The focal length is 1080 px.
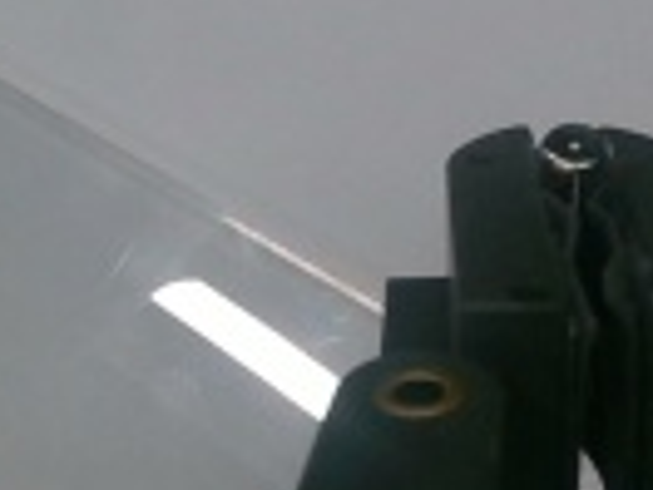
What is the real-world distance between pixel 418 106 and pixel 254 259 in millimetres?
41

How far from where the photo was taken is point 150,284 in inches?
6.87

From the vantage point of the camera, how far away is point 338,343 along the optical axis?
160mm

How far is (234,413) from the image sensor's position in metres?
0.156

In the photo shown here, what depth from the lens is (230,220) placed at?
0.180 metres

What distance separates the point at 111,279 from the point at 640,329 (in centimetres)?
11.5

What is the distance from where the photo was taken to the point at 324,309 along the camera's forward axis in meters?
0.164

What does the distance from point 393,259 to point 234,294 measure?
0.081 feet

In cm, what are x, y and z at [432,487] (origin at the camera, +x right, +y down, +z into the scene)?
(0.6, 1.4, 6.3)

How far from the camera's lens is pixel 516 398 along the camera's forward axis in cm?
7.6

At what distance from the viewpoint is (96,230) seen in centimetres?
18.4

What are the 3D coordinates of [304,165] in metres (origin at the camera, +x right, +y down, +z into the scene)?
(-0.003, -0.014, 0.184)

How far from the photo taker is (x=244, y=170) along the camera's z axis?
0.186 m

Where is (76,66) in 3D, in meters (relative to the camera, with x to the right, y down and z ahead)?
(-0.047, -0.035, 0.213)

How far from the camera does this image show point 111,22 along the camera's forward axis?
0.220 meters

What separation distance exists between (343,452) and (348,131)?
0.413ft
